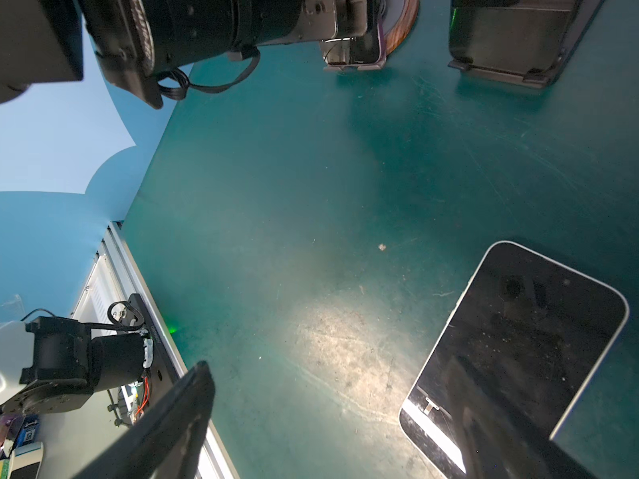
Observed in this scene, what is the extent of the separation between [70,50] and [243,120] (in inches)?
11.65

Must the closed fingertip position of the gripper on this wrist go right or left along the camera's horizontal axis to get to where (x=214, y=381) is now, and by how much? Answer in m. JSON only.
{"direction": "left", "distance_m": 0.036}

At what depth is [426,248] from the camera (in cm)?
21.4

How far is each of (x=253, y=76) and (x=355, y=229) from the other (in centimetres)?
28.3

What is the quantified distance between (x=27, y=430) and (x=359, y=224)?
803 millimetres

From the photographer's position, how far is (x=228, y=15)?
0.121 m

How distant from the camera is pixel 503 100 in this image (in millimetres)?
202

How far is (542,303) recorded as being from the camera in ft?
0.554

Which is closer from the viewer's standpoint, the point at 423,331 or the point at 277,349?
the point at 423,331

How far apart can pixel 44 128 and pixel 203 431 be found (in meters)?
0.573

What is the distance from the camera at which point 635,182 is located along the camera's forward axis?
0.512ft

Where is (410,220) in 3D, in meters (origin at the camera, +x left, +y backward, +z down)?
(-0.077, -0.225, -0.016)

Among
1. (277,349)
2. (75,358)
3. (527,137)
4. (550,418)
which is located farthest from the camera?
(75,358)

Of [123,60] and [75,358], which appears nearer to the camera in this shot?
[123,60]

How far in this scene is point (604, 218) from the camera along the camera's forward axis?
0.529ft

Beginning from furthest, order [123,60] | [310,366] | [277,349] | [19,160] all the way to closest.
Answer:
[19,160] → [277,349] → [310,366] → [123,60]

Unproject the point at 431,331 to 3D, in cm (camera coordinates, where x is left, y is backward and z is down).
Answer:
(-8.4, -20.3, 6.4)

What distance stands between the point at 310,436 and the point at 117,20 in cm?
28.7

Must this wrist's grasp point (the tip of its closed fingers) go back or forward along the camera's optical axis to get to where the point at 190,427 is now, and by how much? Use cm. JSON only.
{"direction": "back", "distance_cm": 2.0}

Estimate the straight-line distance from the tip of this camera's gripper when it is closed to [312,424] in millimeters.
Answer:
180

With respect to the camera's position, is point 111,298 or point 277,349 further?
point 111,298

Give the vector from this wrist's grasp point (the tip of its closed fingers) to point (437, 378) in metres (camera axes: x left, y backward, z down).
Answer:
(-0.083, -0.097, 0.044)

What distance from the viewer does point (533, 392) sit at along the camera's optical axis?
164 mm

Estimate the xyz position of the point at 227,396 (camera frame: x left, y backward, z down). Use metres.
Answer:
(0.102, -0.305, 0.163)

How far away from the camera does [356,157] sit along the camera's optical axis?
26.6cm

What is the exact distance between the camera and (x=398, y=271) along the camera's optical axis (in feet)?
0.734

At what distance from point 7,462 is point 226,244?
62.2cm
